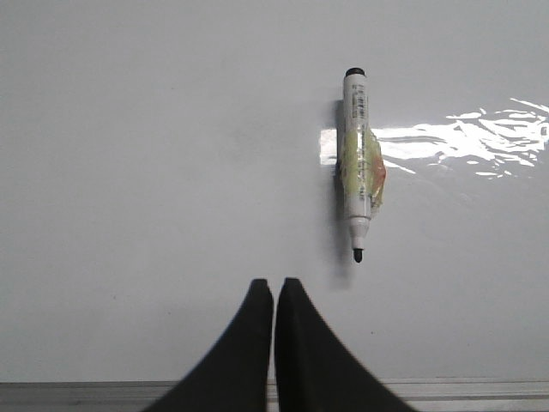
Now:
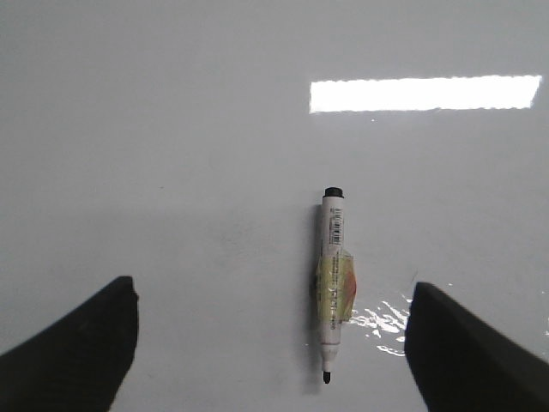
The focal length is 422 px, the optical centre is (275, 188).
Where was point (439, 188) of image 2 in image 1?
[468, 76]
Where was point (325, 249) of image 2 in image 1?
[349, 124]
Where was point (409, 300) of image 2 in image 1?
[446, 186]
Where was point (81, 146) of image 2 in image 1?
[93, 54]
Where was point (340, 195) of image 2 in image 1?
[363, 74]
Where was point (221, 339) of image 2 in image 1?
[237, 233]
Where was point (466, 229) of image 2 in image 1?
[502, 114]
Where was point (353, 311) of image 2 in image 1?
[384, 199]
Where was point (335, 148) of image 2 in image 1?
[354, 46]
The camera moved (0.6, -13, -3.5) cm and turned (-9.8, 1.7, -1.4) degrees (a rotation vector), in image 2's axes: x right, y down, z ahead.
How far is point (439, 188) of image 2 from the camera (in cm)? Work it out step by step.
In image 1: (468, 76)
Lens distortion: small
With the camera's turn undone = (468, 76) rotated by (9.8, -1.7, 1.4) degrees = (468, 1)
Disparity in y = 1 - 188 = -187 px
Pixels from centre = 1 - 188 = -187 px
Depth = (focal length · move down - pixels from centre · move ahead) / disparity = (422 · (-13) - (-187) · (-3.5)) / (-187) = (-5486 - 654.5) / (-187) = -6140.5 / (-187) = 32.8 cm
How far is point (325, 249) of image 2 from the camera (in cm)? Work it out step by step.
In image 1: (349, 124)
Lens distortion: small
With the camera's turn undone = (349, 124) rotated by (9.8, -1.7, 1.4) degrees = (341, 50)
Disparity in y = 50 - 249 = -199 px
Pixels from centre = 50 - 188 = -138 px
Depth = (focal length · move down - pixels from centre · move ahead) / disparity = (422 · (-13) - (-138) · (-3.5)) / (-199) = (-5486 - 483) / (-199) = -5969 / (-199) = 30.0 cm
